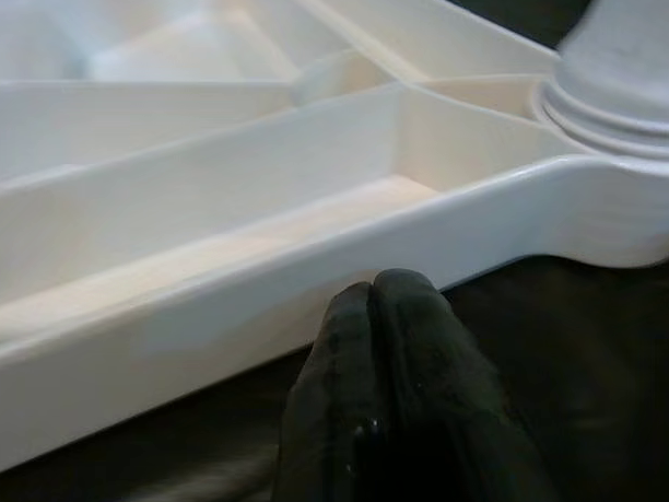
Of the pair the spot at pixel <653, 153> and the spot at pixel <12, 295>, the one farther out is the spot at pixel <12, 295>.
Looking at the spot at pixel <648, 53> and the spot at pixel <385, 109>, the one further back is the spot at pixel <385, 109>.
The spot at pixel <411, 71> has a depth from the camera of 18.9 cm.
In camera coordinates, the spot at pixel <141, 322> has a depth of 7.7 cm.
The range from the camera to the spot at pixel <46, 485> is 9.0 cm.
